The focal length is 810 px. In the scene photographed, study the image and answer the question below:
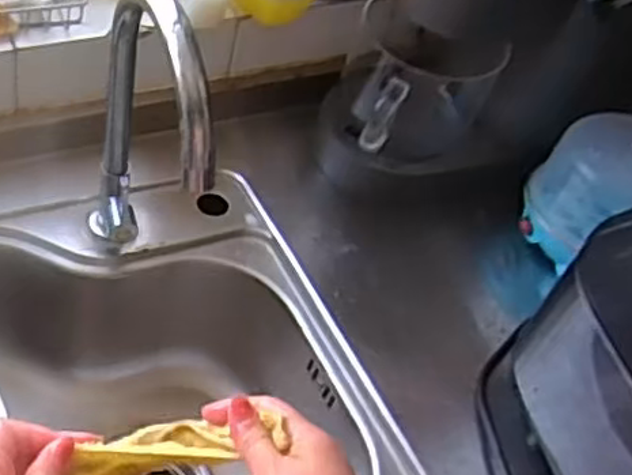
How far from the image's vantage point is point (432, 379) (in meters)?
0.816

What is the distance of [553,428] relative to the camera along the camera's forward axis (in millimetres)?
727

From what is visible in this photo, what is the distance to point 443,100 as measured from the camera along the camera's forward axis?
95.5cm

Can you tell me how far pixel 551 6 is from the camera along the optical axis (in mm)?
809

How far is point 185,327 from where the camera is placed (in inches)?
34.43

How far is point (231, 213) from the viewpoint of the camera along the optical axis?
2.831 feet

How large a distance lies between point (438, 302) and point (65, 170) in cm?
50.6

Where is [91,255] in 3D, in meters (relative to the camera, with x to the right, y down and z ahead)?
(-0.234, 0.020, 0.815)

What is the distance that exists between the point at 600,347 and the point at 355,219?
324mm

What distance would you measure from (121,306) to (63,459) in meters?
0.427

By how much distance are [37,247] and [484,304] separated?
49.6cm

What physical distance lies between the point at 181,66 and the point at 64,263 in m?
0.359

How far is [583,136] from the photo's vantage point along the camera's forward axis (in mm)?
851

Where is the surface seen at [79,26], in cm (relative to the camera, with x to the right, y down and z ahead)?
(-24.2, -21.5, 78.6)

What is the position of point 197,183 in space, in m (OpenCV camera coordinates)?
(-0.081, -0.036, 0.539)

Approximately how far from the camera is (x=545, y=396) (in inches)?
28.73

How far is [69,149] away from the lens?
94.7 centimetres

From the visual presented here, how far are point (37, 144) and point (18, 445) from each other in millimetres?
558
